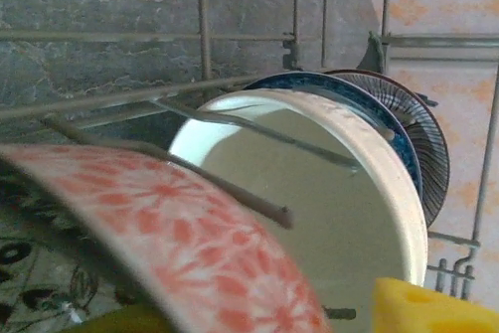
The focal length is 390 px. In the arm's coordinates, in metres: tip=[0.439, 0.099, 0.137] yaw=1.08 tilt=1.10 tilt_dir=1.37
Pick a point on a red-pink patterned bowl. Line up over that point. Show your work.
Red-pink patterned bowl: pixel (244, 307)
Spot straight below the gripper: (26, 213)
Error right in the image ≈ -0.036 m (measured parallel to the ground, though from here the point appears right of the landing spot)
Error up in the image ≈ 0.021 m (measured parallel to the ground, though from here the point appears below the landing spot)
Image right, in the arm's axes = (cos(yaw), sin(yaw)) = (cos(1.08), sin(1.08)) = (0.471, 0.882)
Image up, in the arm's axes = (-sin(yaw), cos(yaw)) = (-0.882, 0.471)
Move = error right × image right + error up × image up = -0.036 × (0.471, 0.882) + 0.021 × (-0.882, 0.471) = (-0.035, -0.022) m
Goal = tip + move = (0.439, 0.099) + (-0.035, -0.022) = (0.404, 0.077) m
Distance to move = √((-0.035)² + (-0.022)²) = 0.041 m
Lined up before moving (within 0.02 m)? 0.041 ≥ 0.02, so no
